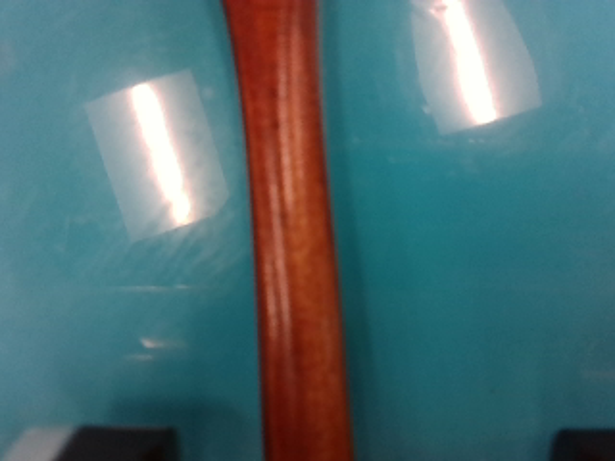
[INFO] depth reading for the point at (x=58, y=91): 7 centimeters
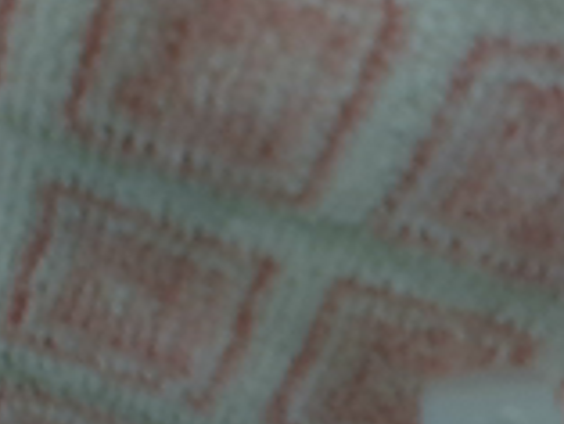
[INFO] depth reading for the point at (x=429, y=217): 8 centimeters
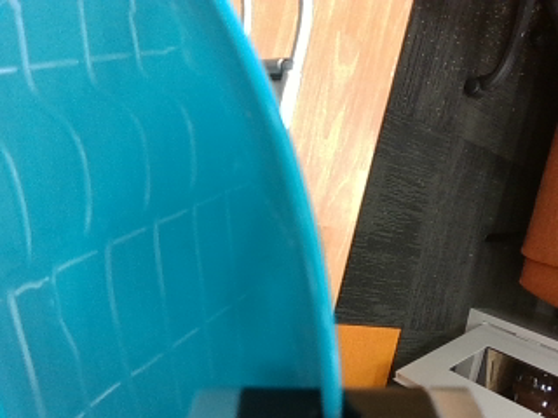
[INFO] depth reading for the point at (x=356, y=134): 38 centimeters
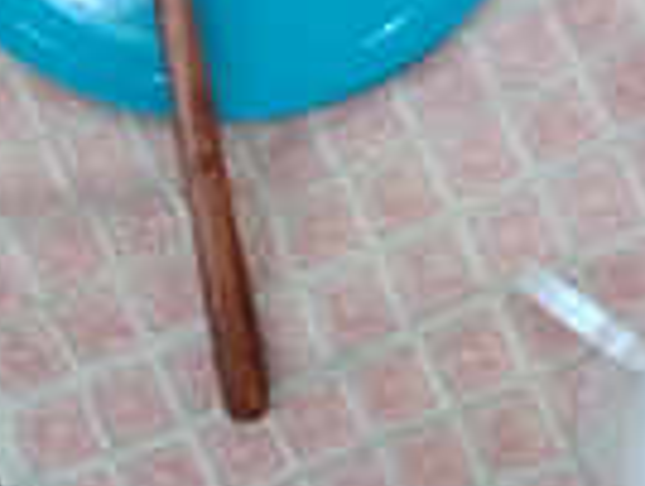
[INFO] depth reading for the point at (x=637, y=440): 30 centimeters
